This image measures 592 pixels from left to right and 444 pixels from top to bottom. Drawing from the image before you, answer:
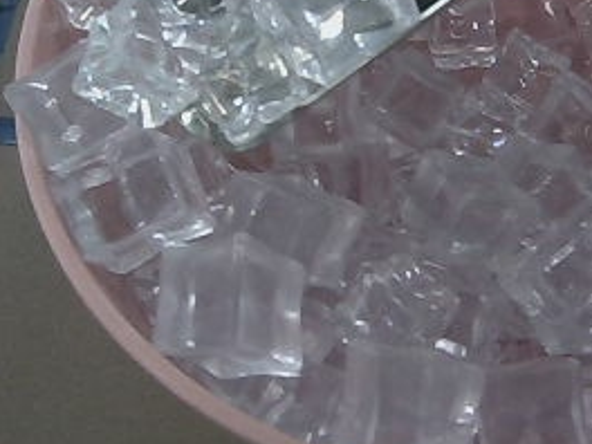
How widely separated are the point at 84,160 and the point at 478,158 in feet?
0.312

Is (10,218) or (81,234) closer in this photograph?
(81,234)

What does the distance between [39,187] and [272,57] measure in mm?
52

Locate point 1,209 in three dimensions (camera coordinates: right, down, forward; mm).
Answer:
(-87, -4, 317)

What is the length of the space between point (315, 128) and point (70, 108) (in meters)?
0.063

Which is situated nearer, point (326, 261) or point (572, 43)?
point (326, 261)

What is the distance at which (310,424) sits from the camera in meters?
0.199

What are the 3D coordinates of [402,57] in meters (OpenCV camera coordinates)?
(0.027, -0.042, 0.264)

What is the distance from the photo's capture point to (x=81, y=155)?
21.6 centimetres

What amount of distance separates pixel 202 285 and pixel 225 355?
15mm

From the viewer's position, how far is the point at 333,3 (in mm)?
205

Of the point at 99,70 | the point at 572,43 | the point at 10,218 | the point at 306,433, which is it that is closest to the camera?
the point at 306,433

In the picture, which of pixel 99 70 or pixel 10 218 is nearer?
pixel 99 70

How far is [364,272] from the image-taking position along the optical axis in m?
0.231

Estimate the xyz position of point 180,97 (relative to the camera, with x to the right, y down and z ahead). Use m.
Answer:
(-0.024, -0.025, 0.213)

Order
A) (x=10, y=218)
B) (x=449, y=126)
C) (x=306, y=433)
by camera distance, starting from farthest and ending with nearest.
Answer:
(x=10, y=218)
(x=449, y=126)
(x=306, y=433)

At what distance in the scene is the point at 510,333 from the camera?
0.230 m

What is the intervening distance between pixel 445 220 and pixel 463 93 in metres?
0.039

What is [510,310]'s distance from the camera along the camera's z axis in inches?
9.16

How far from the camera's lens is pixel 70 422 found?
285 millimetres

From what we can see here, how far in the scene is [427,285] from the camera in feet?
0.754

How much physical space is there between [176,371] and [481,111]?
0.111m

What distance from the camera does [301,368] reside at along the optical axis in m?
0.207
